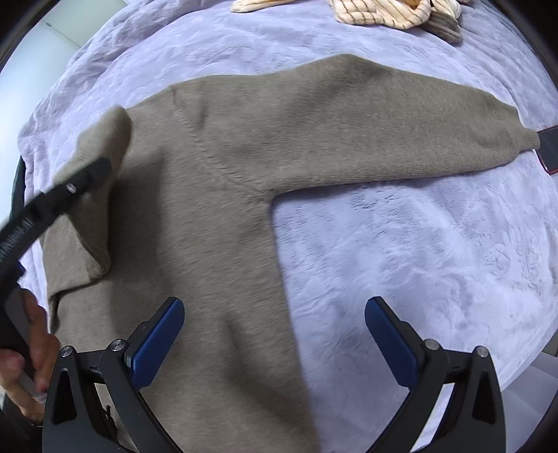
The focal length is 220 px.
Q1. farther from camera: the point at (250, 415) or the point at (114, 189)?
A1. point at (114, 189)

Q2. Looking at this photo, what's the depth of the point at (264, 283) in centimeters? Number only.
A2. 12.8

Q3. the point at (179, 353) or the point at (116, 131) nearer to camera
A3. point at (116, 131)

Q4. Estimate depth: the point at (350, 280). [centimeters] Number only.
A4. 12.6

